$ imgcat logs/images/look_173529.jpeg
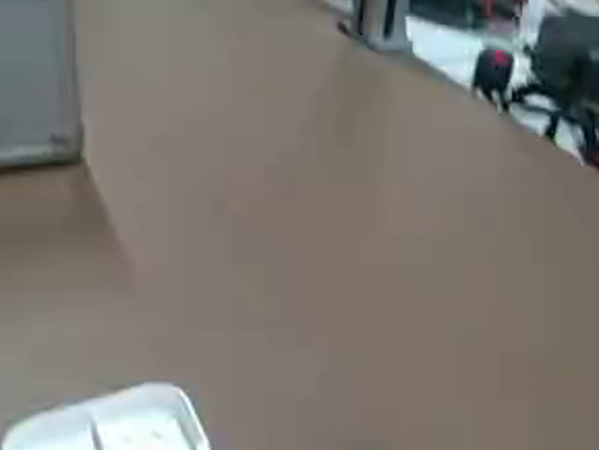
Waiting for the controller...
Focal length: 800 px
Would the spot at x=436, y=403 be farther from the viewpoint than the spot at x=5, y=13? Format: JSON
{"estimate": false}
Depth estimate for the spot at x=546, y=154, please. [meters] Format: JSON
{"estimate_m": 0.610}
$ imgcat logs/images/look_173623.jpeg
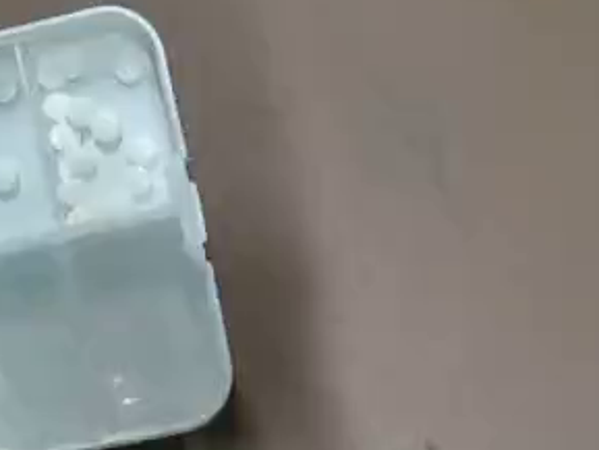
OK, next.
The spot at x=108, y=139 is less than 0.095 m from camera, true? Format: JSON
{"estimate": false}
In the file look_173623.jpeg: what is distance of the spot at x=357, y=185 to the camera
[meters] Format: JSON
{"estimate_m": 0.233}
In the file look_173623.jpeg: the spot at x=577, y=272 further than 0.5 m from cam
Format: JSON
{"estimate": false}
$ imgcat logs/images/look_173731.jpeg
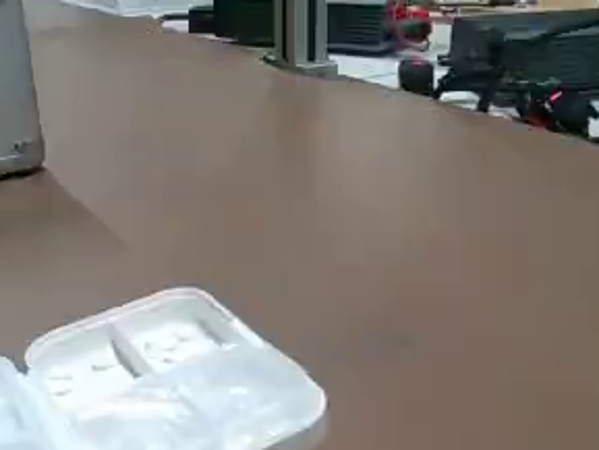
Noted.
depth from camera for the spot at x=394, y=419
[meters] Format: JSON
{"estimate_m": 0.273}
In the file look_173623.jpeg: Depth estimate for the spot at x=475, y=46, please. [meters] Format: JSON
{"estimate_m": 0.239}
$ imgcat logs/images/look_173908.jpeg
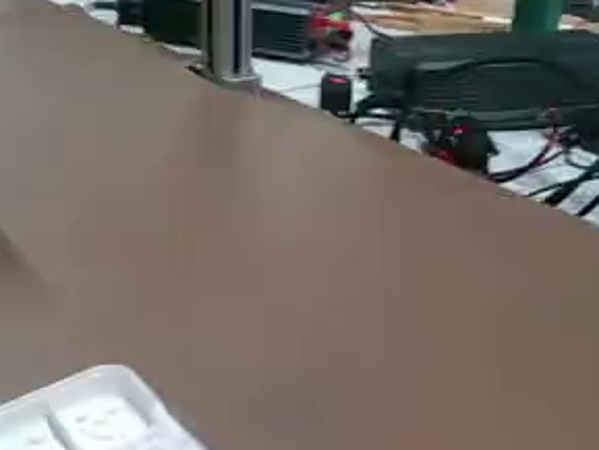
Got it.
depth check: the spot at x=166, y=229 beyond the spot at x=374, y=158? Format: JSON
{"estimate": false}
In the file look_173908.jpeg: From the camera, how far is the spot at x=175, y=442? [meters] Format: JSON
{"estimate_m": 0.299}
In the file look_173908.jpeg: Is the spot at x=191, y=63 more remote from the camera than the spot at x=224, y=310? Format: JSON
{"estimate": true}
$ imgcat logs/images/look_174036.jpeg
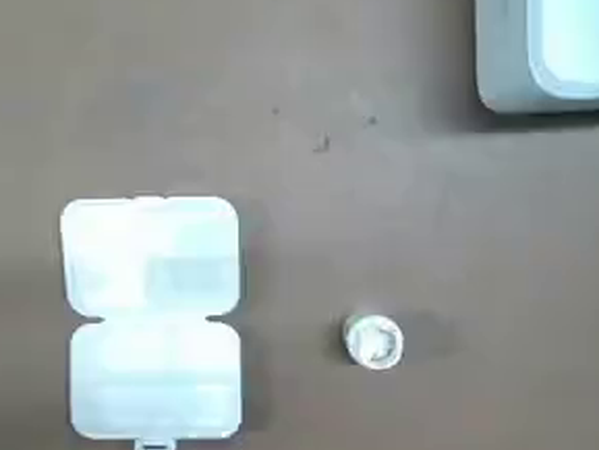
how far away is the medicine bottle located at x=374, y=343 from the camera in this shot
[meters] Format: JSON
{"estimate_m": 0.485}
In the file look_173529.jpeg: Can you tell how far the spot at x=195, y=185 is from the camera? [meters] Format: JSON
{"estimate_m": 0.528}
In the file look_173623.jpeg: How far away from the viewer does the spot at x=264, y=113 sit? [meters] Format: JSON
{"estimate_m": 0.231}
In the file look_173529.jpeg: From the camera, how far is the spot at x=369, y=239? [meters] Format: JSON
{"estimate_m": 0.482}
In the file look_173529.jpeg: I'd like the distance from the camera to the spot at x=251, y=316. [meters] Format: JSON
{"estimate_m": 0.405}
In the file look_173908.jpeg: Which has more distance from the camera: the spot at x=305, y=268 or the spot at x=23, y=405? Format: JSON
{"estimate": "spot at x=305, y=268"}
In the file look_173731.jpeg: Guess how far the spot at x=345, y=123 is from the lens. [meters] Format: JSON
{"estimate_m": 0.649}
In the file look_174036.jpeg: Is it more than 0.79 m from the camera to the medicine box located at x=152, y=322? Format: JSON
{"estimate": false}
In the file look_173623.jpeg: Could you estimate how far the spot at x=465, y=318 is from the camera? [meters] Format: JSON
{"estimate_m": 0.235}
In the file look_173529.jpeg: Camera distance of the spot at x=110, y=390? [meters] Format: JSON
{"estimate_m": 0.347}
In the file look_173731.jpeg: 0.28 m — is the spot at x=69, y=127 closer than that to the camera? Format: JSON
{"estimate": false}
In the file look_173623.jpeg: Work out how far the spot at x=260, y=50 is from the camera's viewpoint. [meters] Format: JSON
{"estimate_m": 0.232}
